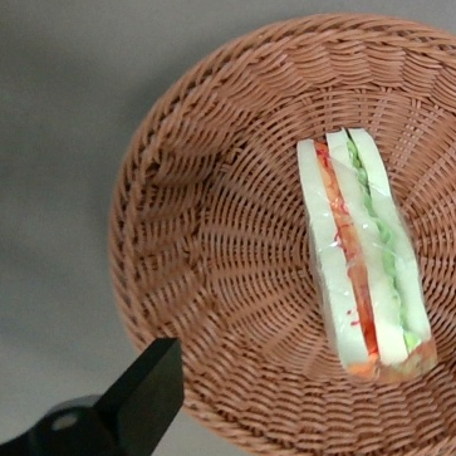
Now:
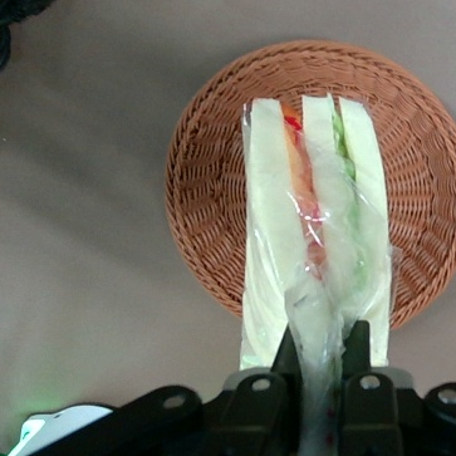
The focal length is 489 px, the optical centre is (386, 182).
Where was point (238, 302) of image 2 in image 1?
[233, 423]
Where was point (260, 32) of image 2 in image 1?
[250, 9]
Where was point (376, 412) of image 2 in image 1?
on the gripper
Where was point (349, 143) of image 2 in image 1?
moved
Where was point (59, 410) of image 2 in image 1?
out of view
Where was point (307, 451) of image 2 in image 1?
moved
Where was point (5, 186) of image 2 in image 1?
out of view
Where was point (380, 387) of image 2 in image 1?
on the gripper
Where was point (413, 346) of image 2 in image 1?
out of view
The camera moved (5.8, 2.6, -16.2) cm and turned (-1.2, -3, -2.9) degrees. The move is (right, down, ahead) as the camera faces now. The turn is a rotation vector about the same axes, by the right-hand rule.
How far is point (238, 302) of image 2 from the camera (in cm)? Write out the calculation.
Match in image 1: (233, 423)
Lens distortion: small
Without the rotation = (233, 423) rotated by (1.2, 3, 2.9) degrees = (251, 400)
Disparity in y = 400 - 302 = 98 px
Pixels from centre = 400 - 182 = 218 px
Depth = (focal length * move down - pixels from centre * move ahead) / disparity = (489 * 2.6 - 218 * (-16.2)) / 98 = (1271.4 - (-3531.6)) / 98 = 4803 / 98 = 49.0 cm
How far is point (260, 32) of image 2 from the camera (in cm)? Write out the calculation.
Match in image 1: (250, 9)
Lens distortion: small
Without the rotation = (250, 9) rotated by (1.2, 3, 2.9) degrees = (285, -6)
Disparity in y = -6 - 32 = -38 px
Pixels from centre = -6 - 182 = -188 px
Depth = (focal length * move down - pixels from centre * move ahead) / disparity = (489 * 2.6 - (-188) * (-16.2)) / (-38) = (1271.4 - 3045.6) / (-38) = -1774.2 / (-38) = 46.7 cm
